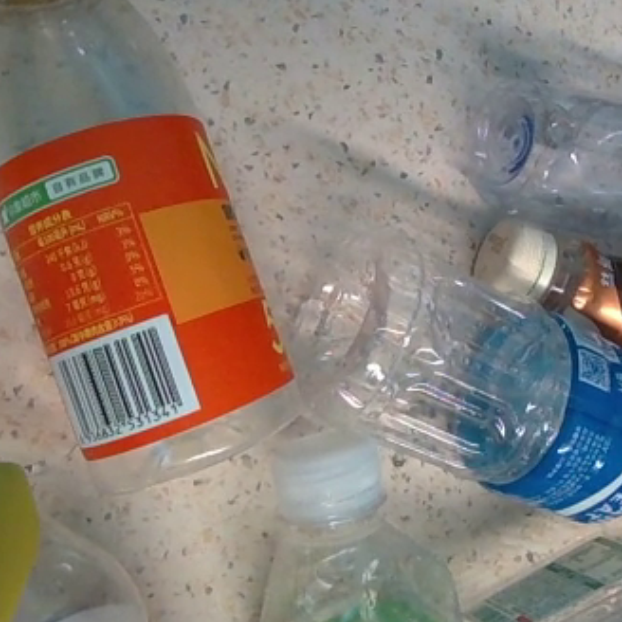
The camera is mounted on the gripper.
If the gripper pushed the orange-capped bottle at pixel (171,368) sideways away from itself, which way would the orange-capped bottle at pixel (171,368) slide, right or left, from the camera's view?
left
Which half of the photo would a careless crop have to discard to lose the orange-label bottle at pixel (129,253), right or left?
left
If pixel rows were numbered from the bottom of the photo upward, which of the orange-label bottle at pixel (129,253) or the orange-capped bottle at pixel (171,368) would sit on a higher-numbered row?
the orange-label bottle
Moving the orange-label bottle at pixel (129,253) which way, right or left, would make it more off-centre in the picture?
left
